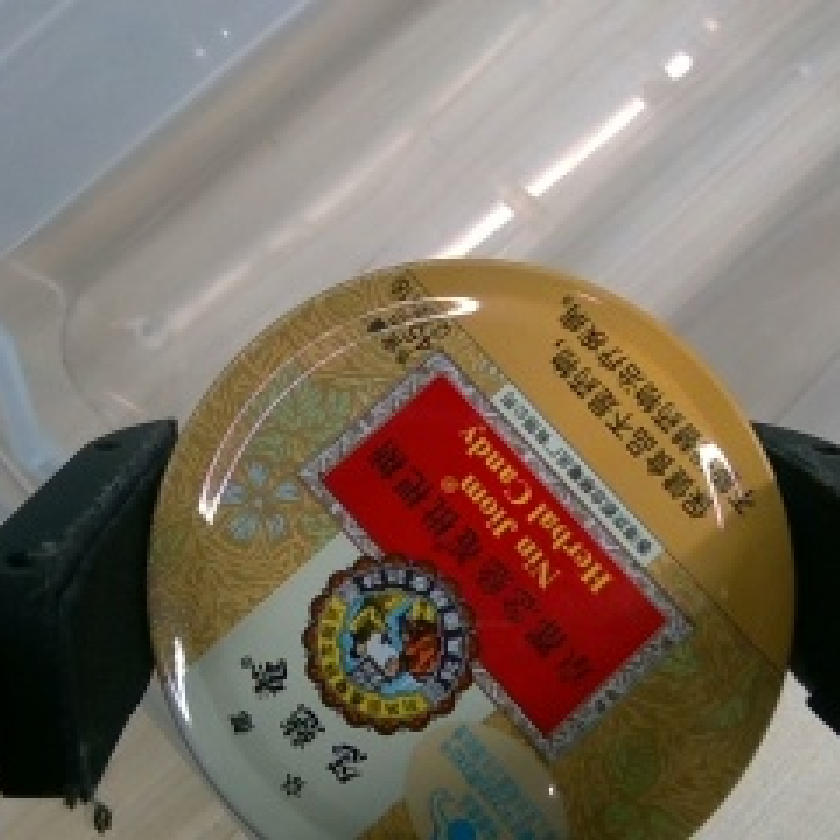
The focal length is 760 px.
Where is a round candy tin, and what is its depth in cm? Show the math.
Pixel: (474, 607)
Edge pixels: (151, 553), (788, 547)
Size in the image = √((788 − 151)² + (553 − 547)²) = 637 px
Real size ≈ 6.7 cm
Depth = focal length × real size / size in the image = 760 × 6.7 / 637 = 8.0 cm
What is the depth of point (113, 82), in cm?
25.1
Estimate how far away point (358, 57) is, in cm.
24.9
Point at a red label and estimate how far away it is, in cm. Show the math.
Pixel: (435, 488)
Edge pixels: (385, 425), (606, 678)
Size in the image = √((606 − 385)² + (678 − 425)²) = 336 px
Real size ≈ 3.4 cm
Depth = focal length × real size / size in the image = 760 × 3.4 / 336 = 7.7 cm
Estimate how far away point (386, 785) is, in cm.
7.6
